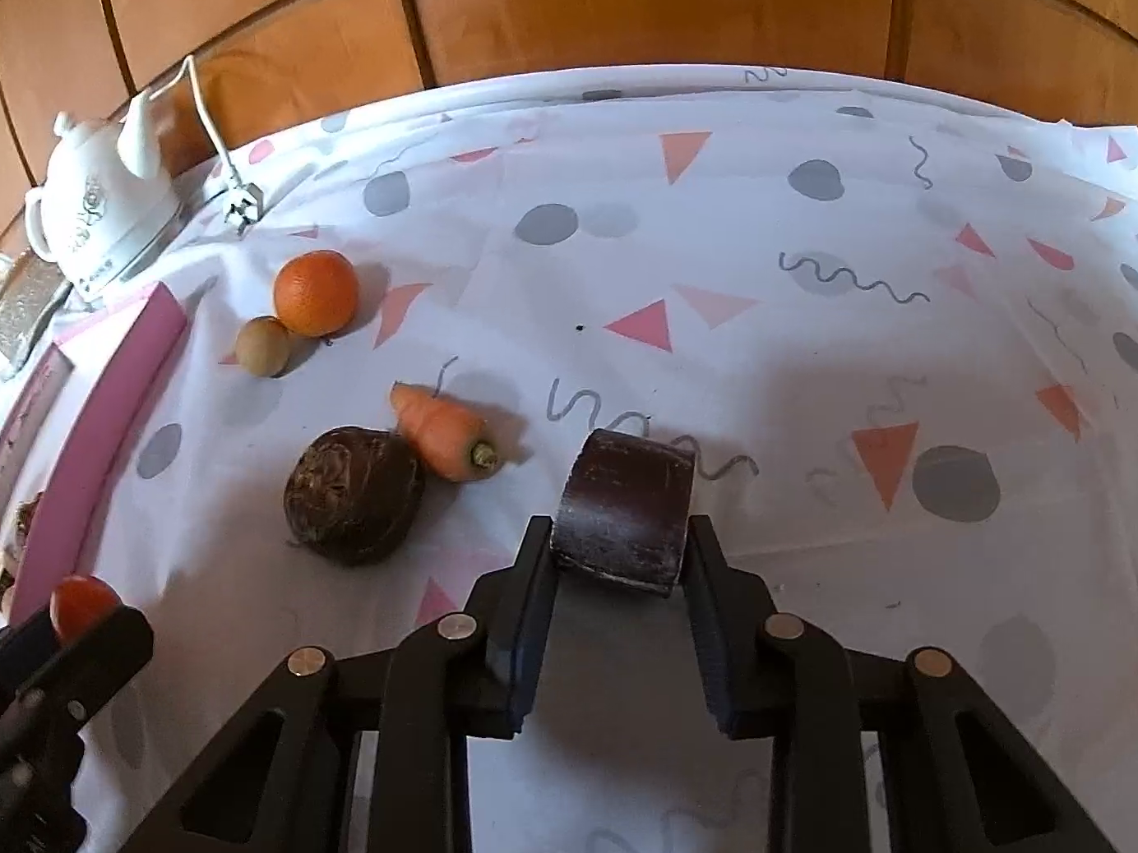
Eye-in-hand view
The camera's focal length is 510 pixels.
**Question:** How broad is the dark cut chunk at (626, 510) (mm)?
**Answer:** 27 mm

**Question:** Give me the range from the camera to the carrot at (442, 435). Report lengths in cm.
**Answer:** 13.4 cm

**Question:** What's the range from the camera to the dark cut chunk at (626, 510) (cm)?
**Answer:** 10.1 cm

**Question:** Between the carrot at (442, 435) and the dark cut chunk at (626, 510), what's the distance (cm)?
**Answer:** 6.1 cm

